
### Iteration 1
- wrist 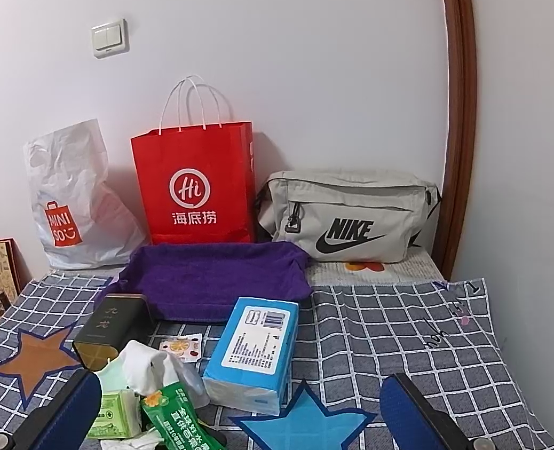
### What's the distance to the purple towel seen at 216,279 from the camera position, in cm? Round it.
It's roughly 61 cm from the lens.

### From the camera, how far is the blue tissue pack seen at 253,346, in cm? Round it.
The camera is 38 cm from the blue tissue pack seen at 253,346.

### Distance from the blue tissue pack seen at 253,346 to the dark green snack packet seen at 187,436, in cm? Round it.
Around 14 cm, point to point.


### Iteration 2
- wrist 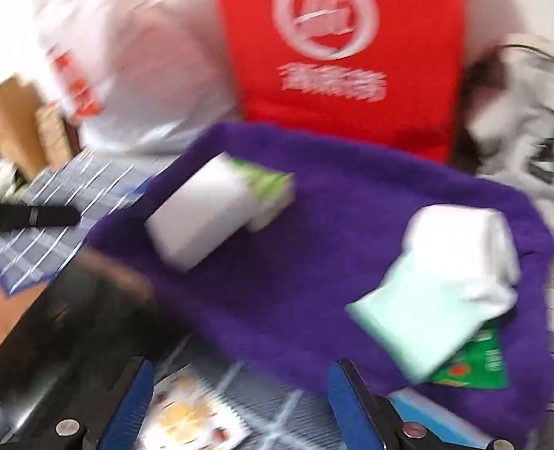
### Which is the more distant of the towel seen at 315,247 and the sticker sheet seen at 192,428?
Farther: the towel

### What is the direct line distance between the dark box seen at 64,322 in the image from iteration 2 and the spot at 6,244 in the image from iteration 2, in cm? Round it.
About 27 cm.

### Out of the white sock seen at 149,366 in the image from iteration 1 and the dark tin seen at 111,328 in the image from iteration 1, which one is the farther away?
The dark tin is further away.

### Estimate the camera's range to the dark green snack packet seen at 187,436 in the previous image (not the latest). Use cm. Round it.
Depth: 28 cm.

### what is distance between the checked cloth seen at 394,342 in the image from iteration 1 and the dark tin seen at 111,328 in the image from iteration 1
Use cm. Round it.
Around 41 cm, point to point.

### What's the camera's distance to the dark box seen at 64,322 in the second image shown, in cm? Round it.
Maybe 16 cm.

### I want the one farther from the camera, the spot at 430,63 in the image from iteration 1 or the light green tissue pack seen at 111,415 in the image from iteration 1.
The spot at 430,63 in the image from iteration 1 is further away.

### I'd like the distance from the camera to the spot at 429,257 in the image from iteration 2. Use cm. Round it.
Around 20 cm.

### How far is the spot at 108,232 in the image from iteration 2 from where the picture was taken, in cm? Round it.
Roughly 25 cm from the viewpoint.

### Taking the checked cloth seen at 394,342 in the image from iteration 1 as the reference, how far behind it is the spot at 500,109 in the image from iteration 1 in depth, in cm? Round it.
9 cm.

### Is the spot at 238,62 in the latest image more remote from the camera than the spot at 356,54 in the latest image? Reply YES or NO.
YES

